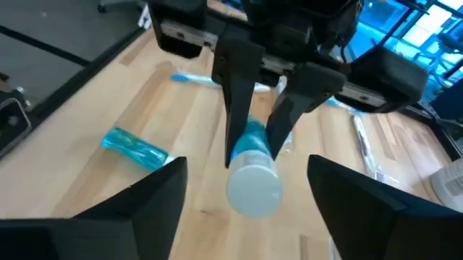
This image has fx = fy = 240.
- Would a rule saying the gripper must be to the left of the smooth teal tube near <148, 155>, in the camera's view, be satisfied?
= no
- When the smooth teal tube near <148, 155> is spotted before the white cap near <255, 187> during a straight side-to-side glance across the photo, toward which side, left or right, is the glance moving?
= right
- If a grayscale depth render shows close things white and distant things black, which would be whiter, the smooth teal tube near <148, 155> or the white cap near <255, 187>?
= the white cap
